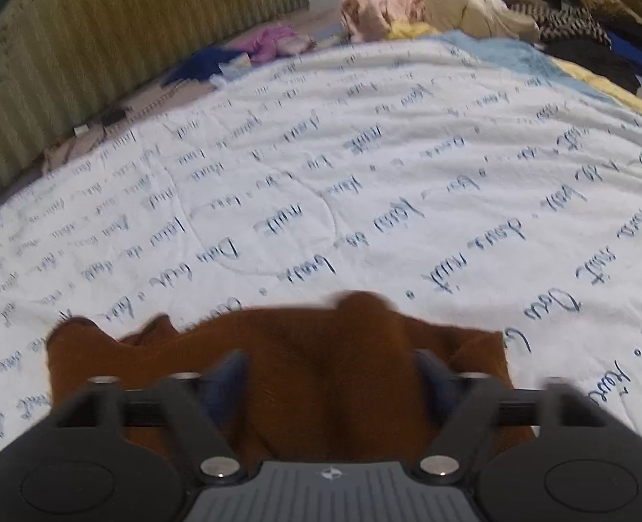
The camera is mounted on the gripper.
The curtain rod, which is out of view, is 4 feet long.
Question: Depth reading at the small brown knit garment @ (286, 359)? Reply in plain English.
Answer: The camera is 17.8 cm from the small brown knit garment @ (286, 359).

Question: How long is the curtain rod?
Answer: The curtain rod is 4 feet long.

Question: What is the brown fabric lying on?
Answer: A white sheet with blue writing

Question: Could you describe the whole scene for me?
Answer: A brown piece of fabric lies on a white sheet covered in blue cursive writing, right in front of a dark two-fingered gripper. Assorted clothes and fabrics are heaped along the far edge, and a ribbed, greenish-brown padded surface stands at the upper left.

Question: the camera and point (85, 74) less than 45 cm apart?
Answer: No.

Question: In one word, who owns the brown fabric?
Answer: Unknown

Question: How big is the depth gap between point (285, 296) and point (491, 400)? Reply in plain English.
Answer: Something like 17.7 cm.

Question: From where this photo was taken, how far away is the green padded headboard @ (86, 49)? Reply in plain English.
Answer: I'd say 90.2 cm.

